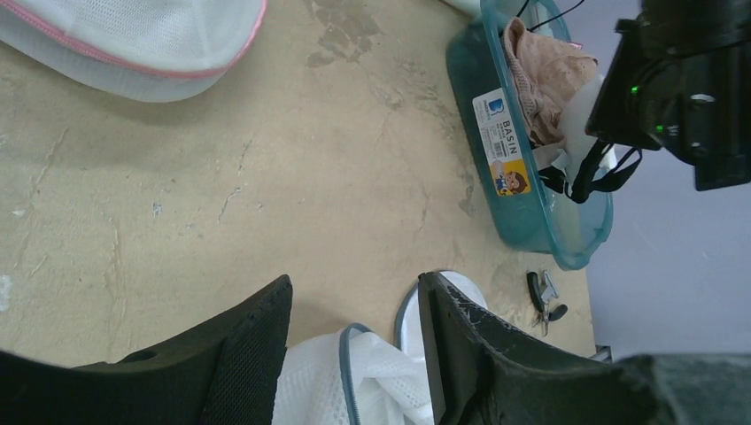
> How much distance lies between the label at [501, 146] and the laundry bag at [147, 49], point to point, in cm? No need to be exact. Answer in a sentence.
The estimated distance from the laundry bag at [147, 49] to the label at [501, 146] is 37 cm.
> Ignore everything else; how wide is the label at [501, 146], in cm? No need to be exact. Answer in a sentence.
The physical width of the label at [501, 146] comes out to 4 cm.
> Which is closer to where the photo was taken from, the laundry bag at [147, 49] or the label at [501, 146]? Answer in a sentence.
Comparing the laundry bag at [147, 49] and the label at [501, 146], the smaller distance from the camera belongs to the laundry bag.
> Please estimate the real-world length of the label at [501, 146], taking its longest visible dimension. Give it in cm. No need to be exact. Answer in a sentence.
Measured end to end, the label at [501, 146] is approximately 12 cm.
